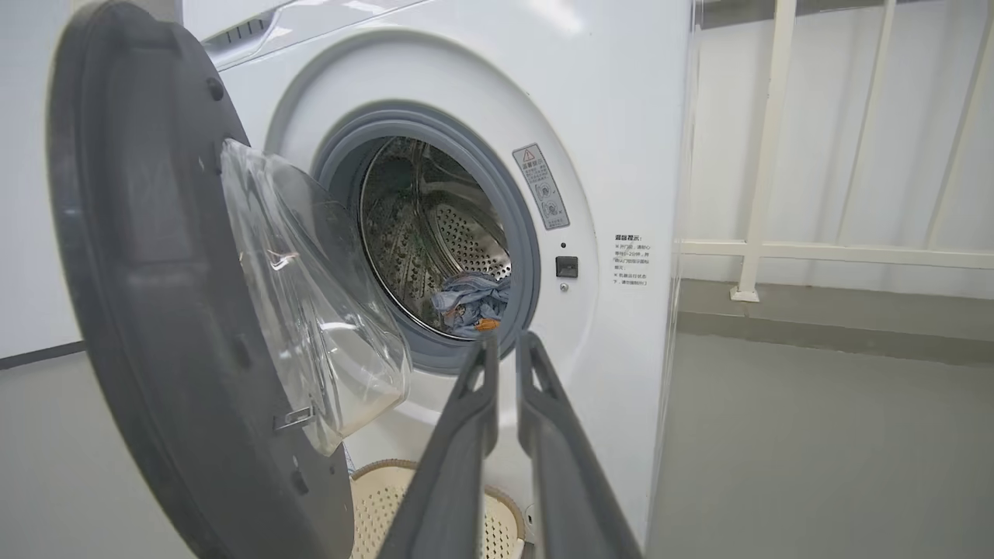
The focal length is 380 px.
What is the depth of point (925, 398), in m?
0.754
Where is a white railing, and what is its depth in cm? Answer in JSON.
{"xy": [757, 249], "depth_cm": 100.4}
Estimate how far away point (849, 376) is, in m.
0.851
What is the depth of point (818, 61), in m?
0.826
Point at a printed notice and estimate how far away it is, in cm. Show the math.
Location: (633, 251)
Edge pixels: (629, 285), (633, 234)
Size in the image = √((633 - 629)² + (285 - 234)²) = 51 px
Actual size ≈ 4.5 cm
Distance = focal length · actual size / size in the image = 380 · 4.5 / 51 = 33.5 cm
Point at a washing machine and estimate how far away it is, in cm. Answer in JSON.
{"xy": [474, 117], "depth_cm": 35.5}
